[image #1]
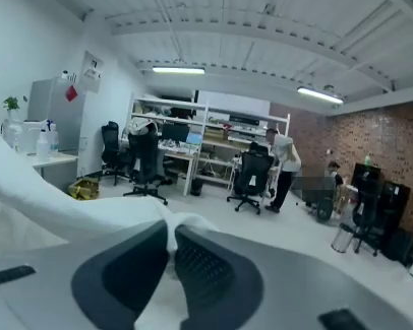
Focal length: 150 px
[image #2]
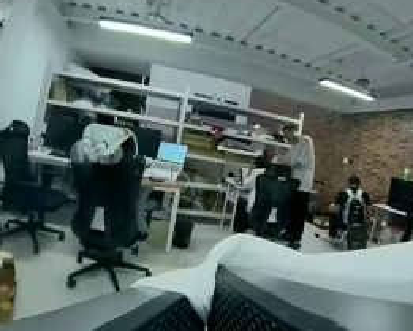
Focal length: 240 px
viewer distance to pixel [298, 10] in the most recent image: 203 cm.
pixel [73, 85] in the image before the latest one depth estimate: 118 cm.
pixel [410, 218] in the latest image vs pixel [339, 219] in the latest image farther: Pixel [339, 219] in the latest image.
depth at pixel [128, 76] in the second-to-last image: 297 cm.
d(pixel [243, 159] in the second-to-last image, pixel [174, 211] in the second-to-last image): 136 cm.
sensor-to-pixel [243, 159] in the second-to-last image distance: 253 cm.
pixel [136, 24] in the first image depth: 175 cm.
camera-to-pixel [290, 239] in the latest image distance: 316 cm.
